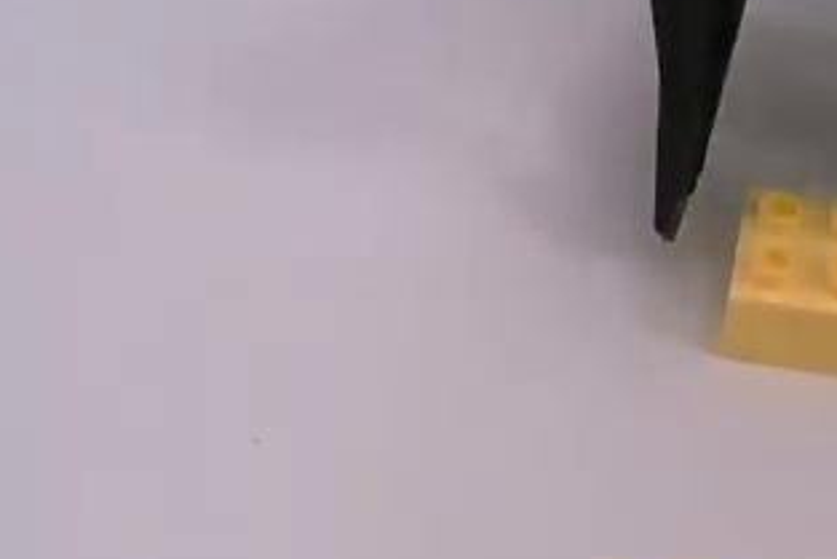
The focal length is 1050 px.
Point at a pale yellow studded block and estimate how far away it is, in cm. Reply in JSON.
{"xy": [806, 298], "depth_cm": 21.3}
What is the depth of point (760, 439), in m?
0.21
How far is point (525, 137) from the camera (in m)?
0.27
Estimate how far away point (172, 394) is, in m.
0.22
